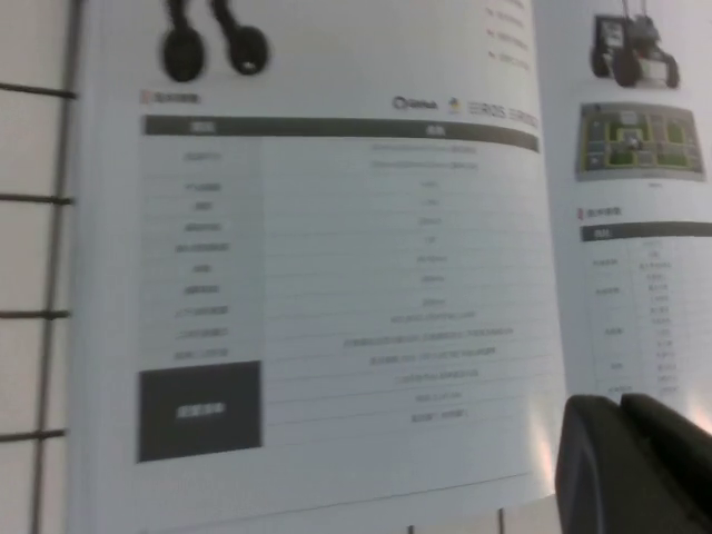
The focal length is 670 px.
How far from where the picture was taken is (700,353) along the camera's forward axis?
0.34 metres

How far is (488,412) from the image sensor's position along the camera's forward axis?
29.0 centimetres

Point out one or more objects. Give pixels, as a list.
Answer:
- page [640,221]

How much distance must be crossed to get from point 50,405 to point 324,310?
0.11m

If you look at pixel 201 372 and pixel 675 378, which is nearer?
pixel 201 372

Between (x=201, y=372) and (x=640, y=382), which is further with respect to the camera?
(x=640, y=382)

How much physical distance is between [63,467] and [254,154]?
13.8cm

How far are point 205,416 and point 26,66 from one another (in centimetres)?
15.3

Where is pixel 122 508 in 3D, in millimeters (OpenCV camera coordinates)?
(-80, 82, 237)

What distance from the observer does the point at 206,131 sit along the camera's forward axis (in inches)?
10.65

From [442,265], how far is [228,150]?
0.10 meters

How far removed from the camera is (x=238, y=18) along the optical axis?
0.28 metres

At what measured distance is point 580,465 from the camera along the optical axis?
101 mm

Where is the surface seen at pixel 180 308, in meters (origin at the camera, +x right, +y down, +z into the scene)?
(-0.065, 0.013, 0.256)

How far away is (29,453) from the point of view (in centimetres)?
23.8

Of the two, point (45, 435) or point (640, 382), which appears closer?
point (45, 435)

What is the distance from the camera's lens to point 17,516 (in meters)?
0.23

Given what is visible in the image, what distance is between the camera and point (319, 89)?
28.7 cm
